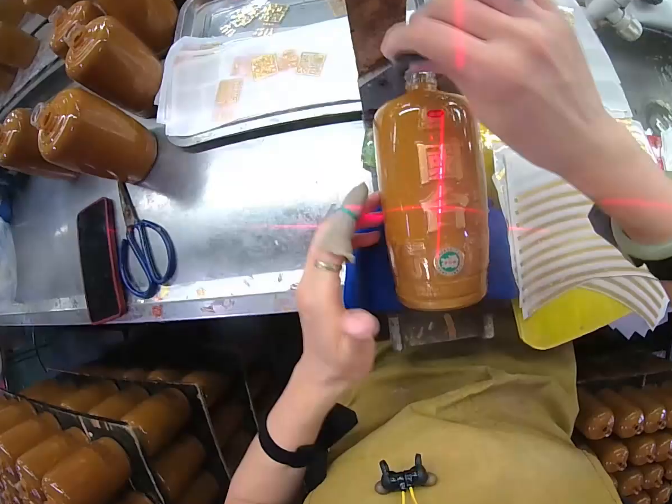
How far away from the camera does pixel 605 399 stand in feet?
1.998

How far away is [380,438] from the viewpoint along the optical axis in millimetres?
252

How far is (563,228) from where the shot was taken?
0.314m

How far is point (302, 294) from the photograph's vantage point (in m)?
0.259

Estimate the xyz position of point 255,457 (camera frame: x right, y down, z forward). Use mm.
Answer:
(-91, 207, 306)

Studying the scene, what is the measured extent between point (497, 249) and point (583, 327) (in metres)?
0.148

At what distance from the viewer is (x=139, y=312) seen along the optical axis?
0.407 meters

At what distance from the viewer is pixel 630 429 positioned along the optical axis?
0.496m

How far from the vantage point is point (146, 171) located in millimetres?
403

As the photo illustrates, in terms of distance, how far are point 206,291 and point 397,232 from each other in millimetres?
245

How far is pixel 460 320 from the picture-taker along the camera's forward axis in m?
0.330

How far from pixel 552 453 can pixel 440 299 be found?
0.501 ft

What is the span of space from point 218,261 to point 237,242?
0.106 feet

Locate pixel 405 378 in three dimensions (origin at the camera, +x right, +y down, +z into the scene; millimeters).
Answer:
(79, 150, 385)

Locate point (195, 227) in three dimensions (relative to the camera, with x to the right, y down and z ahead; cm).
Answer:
(-17.0, -3.0, 39.6)

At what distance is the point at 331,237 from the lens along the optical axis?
0.247 meters
